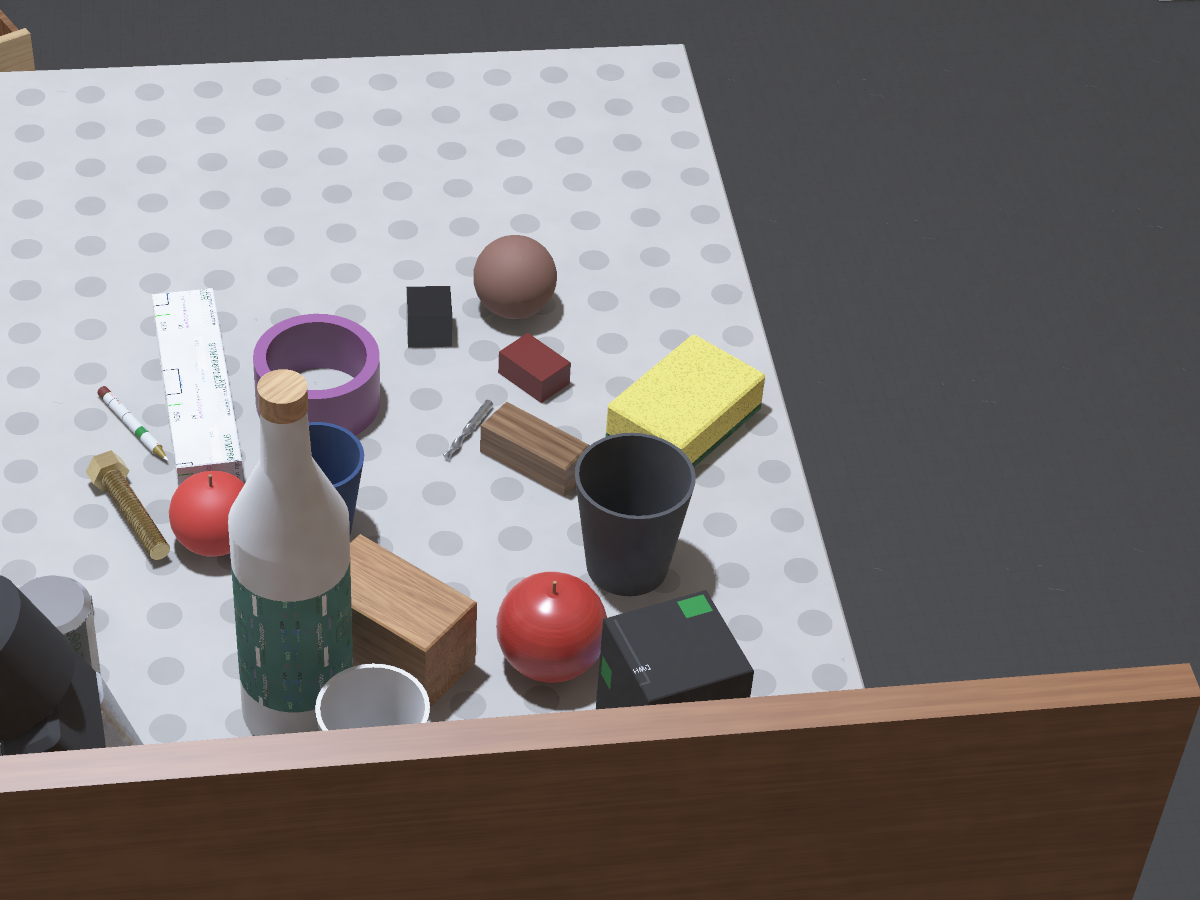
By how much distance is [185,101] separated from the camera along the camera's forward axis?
7.185ft

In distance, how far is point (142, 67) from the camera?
222.1cm

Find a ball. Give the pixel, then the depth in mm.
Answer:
[515, 277], 1964 mm

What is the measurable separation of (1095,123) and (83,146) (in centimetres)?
184.5

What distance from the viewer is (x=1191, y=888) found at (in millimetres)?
2634

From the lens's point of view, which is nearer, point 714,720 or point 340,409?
point 714,720

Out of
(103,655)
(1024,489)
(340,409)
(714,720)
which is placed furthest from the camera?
(1024,489)

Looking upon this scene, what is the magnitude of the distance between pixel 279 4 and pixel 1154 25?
51.13 inches

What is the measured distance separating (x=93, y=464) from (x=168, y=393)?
0.260 ft

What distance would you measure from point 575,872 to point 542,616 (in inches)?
20.69

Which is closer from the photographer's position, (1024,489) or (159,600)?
(159,600)

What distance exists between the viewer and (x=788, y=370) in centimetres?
316.9

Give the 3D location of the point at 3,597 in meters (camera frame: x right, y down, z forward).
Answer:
(-0.321, 0.079, 1.352)

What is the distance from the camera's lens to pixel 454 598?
67.24 inches

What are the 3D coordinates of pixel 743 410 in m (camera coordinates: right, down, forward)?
(0.110, -0.030, 1.925)

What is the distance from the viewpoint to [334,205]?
2100mm

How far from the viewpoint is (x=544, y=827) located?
1.153m

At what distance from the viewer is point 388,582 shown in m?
1.715
